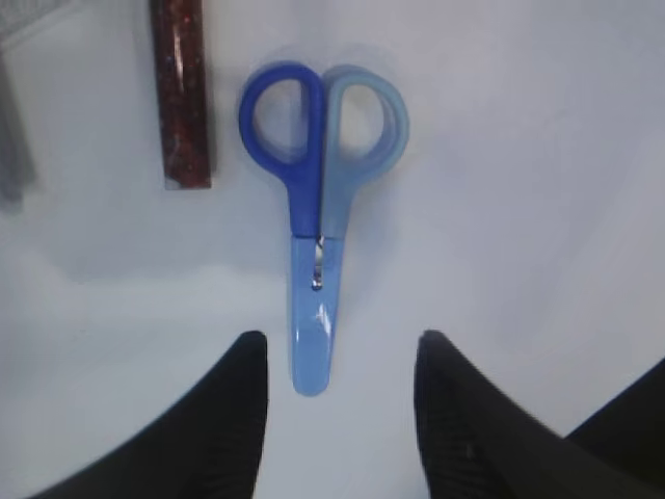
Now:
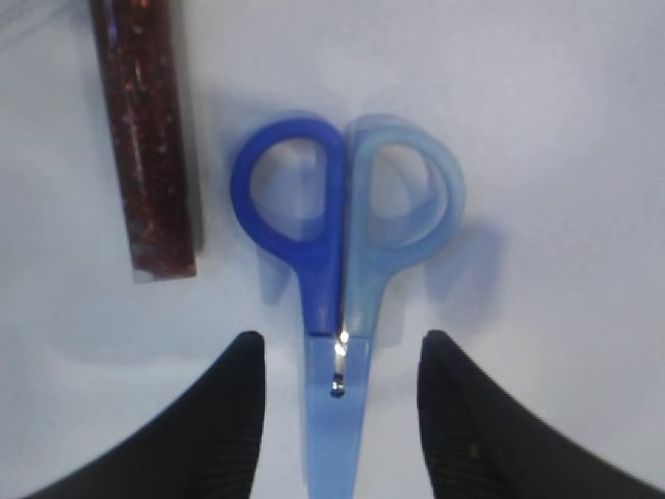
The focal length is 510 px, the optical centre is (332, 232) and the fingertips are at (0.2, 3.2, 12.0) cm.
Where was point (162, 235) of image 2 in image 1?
[189, 151]
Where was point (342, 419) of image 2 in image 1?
[320, 307]
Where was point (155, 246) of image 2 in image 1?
[182, 160]
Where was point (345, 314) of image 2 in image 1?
[323, 221]
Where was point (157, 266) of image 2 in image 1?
[182, 177]
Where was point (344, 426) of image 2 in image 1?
[322, 314]
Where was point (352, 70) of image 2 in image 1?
[328, 31]
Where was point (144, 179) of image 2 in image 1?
[178, 105]
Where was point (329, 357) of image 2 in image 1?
[310, 254]
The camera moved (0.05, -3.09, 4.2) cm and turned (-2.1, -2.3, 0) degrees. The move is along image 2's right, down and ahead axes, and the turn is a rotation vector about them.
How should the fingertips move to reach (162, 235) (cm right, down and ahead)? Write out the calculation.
Match in image 1: (189, 151)
Lens distortion: small
Corrected for the turn = (189, 151) rotated by (2.1, 2.3, 0) degrees = (210, 133)
Parallax in y = 133 − 235 = -102 px
Pixels from centre = 133 − 232 = -99 px
Depth = (focal length × move down − pixels from centre × move ahead) ÷ parallax = (510 × (-3.09) − (-99) × 4.2) ÷ (-102) = (-1575.9 − (-415.8)) ÷ (-102) = -1160.1 ÷ (-102) = 11.4 cm
Right of the camera = (x − centre x) × depth ÷ focal length = (162 − 332) × 11.4 ÷ 510 = -3.8 cm
Down from the camera = (y − centre y) × depth ÷ focal length = (235 − 232) × 11.4 ÷ 510 = 0.1 cm
From the fingertips = (right, down, depth) − fingertips = (-3.8, 0.1, 11.4) − (0.2, 3.2, 12.0) = (-4.0, -3.1, -0.6) cm
Between the fingers? no
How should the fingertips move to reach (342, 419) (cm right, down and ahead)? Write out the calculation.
Match in image 1: (320, 307)
Lens distortion: small
Corrected for the turn = (320, 307) rotated by (2.1, 2.3, 0) degrees = (340, 288)
Parallax in y = 288 − 419 = -131 px
Pixels from centre = 288 − 232 = 56 px
Depth = (focal length × move down − pixels from centre × move ahead) ÷ parallax = (510 × (-3.09) − 56 × 4.2) ÷ (-131) = (-1575.9 − 235.2) ÷ (-131) = -1811.1 ÷ (-131) = 13.8 cm
Right of the camera = (x − centre x) × depth ÷ focal length = (342 − 332) × 13.8 ÷ 510 = 0.3 cm
Down from the camera = (y − centre y) × depth ÷ focal length = (419 − 232) × 13.8 ÷ 510 = 5.1 cm
From the fingertips = (right, down, depth) − fingertips = (0.3, 5.1, 13.8) − (0.2, 3.2, 12.0) = (0.1, 1.9, 1.8) cm
Between the fingers? no
